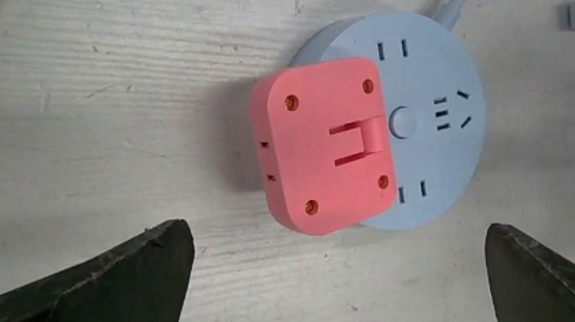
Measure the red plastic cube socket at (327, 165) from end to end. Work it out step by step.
Real size ≈ 6.4 cm
Edges: (308, 64), (339, 227)
Size in pixels = √((339 − 308)² + (227 − 64)²) = 166 px
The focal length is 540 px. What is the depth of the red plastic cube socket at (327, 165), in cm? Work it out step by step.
Depth = focal length × real size ÷ size in pixels = 540 × 6.4 ÷ 166 = 20.8 cm
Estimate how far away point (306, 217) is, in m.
0.20
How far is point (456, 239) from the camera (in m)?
0.31
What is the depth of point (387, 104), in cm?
24.1
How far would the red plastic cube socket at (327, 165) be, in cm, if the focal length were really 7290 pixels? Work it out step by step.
Depth = focal length × real size ÷ size in pixels = 7290 × 6.4 ÷ 166 = 281.1 cm
